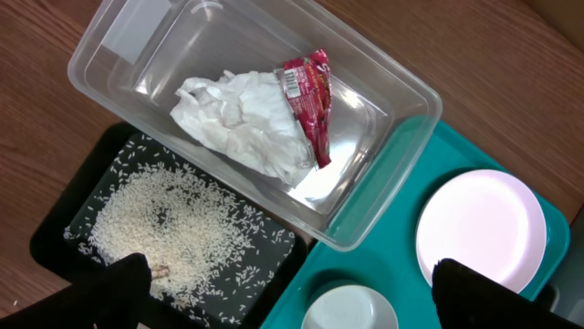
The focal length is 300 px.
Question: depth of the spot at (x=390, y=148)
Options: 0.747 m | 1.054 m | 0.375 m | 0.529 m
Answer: 0.375 m

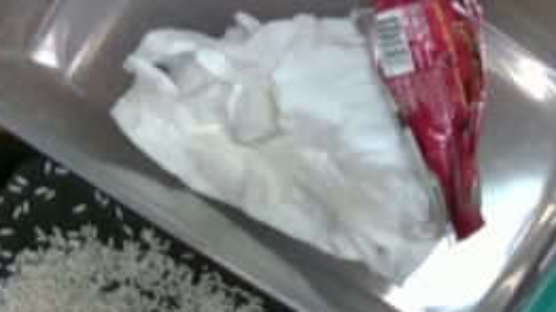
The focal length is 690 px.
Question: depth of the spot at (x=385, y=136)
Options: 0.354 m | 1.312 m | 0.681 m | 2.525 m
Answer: 0.354 m

